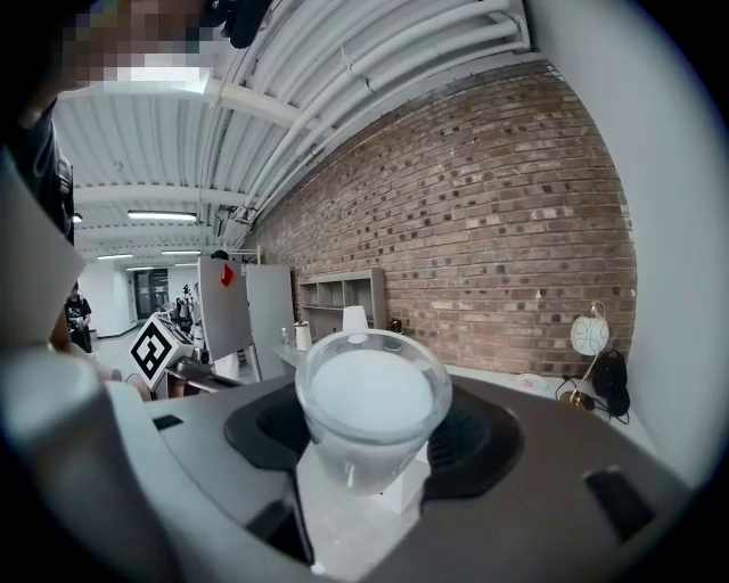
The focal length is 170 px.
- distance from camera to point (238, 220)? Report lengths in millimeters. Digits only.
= 2551
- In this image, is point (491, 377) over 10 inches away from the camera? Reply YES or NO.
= YES.
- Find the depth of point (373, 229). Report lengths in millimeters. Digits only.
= 1166
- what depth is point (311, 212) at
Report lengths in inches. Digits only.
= 65.0
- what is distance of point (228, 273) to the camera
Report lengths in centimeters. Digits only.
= 128.1
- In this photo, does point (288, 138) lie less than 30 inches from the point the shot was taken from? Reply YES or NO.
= NO.
